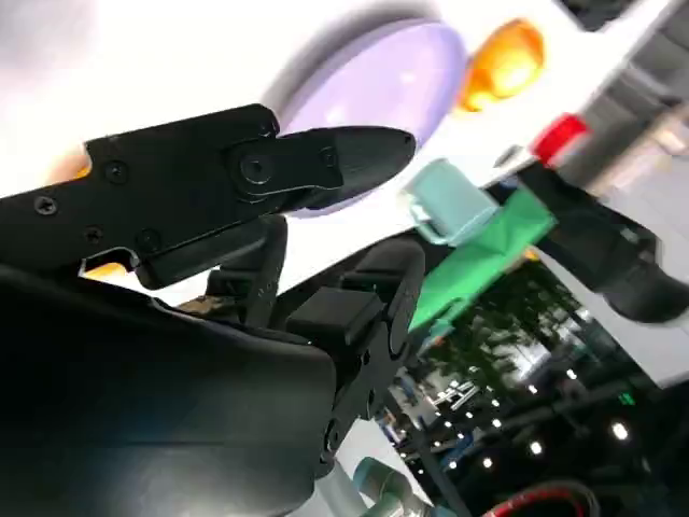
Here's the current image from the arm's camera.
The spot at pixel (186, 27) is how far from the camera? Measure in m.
0.197 meters
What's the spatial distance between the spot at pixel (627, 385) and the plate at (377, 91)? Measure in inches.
181.3 inches
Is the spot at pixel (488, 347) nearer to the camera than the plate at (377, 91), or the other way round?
the plate at (377, 91)
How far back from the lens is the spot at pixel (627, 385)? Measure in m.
3.895 meters
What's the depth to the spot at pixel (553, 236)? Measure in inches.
57.5 inches
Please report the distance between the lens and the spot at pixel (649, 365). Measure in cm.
251.8 centimeters
